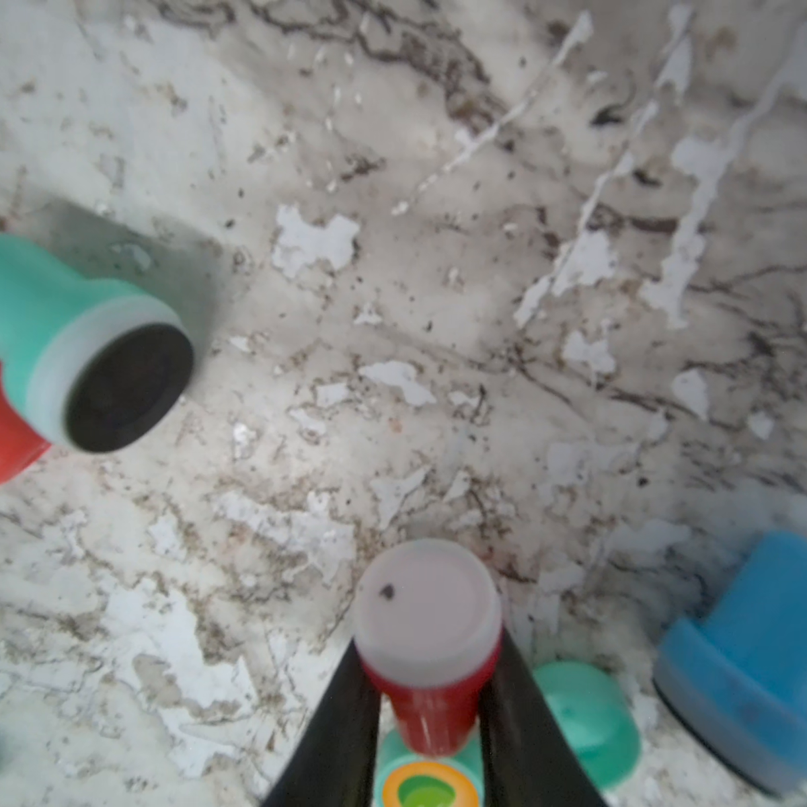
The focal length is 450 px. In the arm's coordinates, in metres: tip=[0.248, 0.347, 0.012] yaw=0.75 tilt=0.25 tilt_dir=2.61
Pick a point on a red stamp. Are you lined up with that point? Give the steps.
Red stamp: at (431, 705)
Going straight down, the gripper lands at: (419, 658)
Offset right in the picture ≈ 0.003 m
Offset up in the picture ≈ 0.008 m (measured parallel to the ground, though from here the point appears below the landing spot)
Picture right, in the arm's axes = (cos(yaw), sin(yaw)) = (cos(0.75), sin(0.75)) = (0.732, 0.682)
Picture up, in the arm's axes = (-sin(yaw), cos(yaw)) = (-0.682, 0.732)
Move = offset right × picture right + offset up × picture up = 0.003 × (0.732, 0.682) + 0.008 × (-0.682, 0.732) = (-0.003, 0.008) m
Target = tip + move = (0.248, 0.347) + (-0.003, 0.008) = (0.245, 0.355) m
Length of the move = √((-0.003)² + 0.008²) = 0.009 m
Lined up (within 0.02 m)? 0.009 < 0.02, so yes
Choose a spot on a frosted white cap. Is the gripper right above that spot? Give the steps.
Frosted white cap: at (428, 616)
Going straight down, the gripper lands at: (419, 658)
Offset right in the picture ≈ 0.003 m
Offset up in the picture ≈ 0.021 m
Picture right, in the arm's axes = (cos(yaw), sin(yaw)) = (cos(0.75), sin(0.75)) = (0.732, 0.682)
Picture up, in the arm's axes = (-sin(yaw), cos(yaw)) = (-0.682, 0.732)
Move = offset right × picture right + offset up × picture up = 0.003 × (0.732, 0.682) + 0.021 × (-0.682, 0.732) = (-0.012, 0.017) m
Target = tip + move = (0.248, 0.347) + (-0.012, 0.017) = (0.236, 0.364) m
Length of the move = √((-0.012)² + 0.017²) = 0.021 m
Lined up (within 0.02 m)? 0.021 ≥ 0.02, so no
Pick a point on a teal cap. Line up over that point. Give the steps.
Teal cap: at (596, 719)
Going straight down, the gripper lands at: (419, 658)
Offset right in the picture ≈ 0.037 m
Offset up in the picture ≈ -0.011 m
Picture right, in the arm's axes = (cos(yaw), sin(yaw)) = (cos(0.75), sin(0.75)) = (0.732, 0.682)
Picture up, in the arm's axes = (-sin(yaw), cos(yaw)) = (-0.682, 0.732)
Move = offset right × picture right + offset up × picture up = 0.037 × (0.732, 0.682) + (-0.011) × (-0.682, 0.732) = (0.035, 0.017) m
Target = tip + move = (0.248, 0.347) + (0.035, 0.017) = (0.283, 0.364) m
Length of the move = √(0.035² + 0.017²) = 0.039 m
Lined up before the move (within 0.02 m)? 0.039 ≥ 0.02, so no
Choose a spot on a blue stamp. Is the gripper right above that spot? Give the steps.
Blue stamp: at (774, 657)
Going straight down, the gripper lands at: (419, 658)
Offset right in the picture ≈ 0.059 m
Offset up in the picture ≈ 0.016 m
Picture right, in the arm's axes = (cos(yaw), sin(yaw)) = (cos(0.75), sin(0.75)) = (0.732, 0.682)
Picture up, in the arm's axes = (-sin(yaw), cos(yaw)) = (-0.682, 0.732)
Move = offset right × picture right + offset up × picture up = 0.059 × (0.732, 0.682) + 0.016 × (-0.682, 0.732) = (0.032, 0.052) m
Target = tip + move = (0.248, 0.347) + (0.032, 0.052) = (0.280, 0.399) m
Length of the move = √(0.032² + 0.052²) = 0.061 m
Lined up (within 0.02 m)? 0.061 ≥ 0.02, so no
